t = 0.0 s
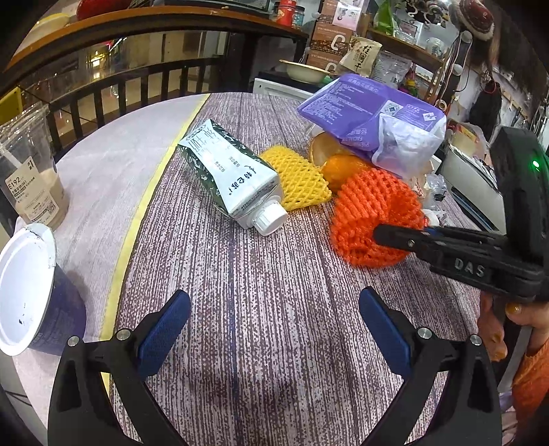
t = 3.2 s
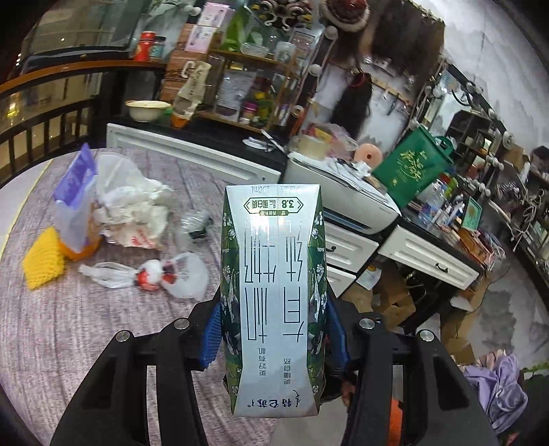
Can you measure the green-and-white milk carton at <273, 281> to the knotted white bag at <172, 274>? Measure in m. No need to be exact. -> 0.19 meters
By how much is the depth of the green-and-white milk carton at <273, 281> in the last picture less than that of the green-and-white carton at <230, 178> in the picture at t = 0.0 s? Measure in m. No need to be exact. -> 0.06 meters
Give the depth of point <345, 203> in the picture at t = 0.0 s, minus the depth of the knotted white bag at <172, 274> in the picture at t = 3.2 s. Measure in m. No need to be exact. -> -0.05 meters
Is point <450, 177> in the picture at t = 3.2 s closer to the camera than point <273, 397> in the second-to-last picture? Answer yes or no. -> No
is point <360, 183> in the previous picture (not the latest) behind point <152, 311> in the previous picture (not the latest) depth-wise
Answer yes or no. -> Yes
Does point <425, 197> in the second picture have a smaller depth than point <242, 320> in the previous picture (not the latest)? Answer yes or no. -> No
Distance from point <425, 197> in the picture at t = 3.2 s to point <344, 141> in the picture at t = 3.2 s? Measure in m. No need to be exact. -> 0.47 meters
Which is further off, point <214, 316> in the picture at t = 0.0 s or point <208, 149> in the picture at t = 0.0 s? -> Point <208, 149> in the picture at t = 0.0 s
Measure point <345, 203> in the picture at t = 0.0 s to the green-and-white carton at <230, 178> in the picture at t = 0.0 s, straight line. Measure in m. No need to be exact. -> 0.10 meters
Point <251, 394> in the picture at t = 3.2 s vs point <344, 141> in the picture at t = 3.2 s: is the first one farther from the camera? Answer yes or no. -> No
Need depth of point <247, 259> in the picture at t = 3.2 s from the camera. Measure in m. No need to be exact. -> 0.09 meters
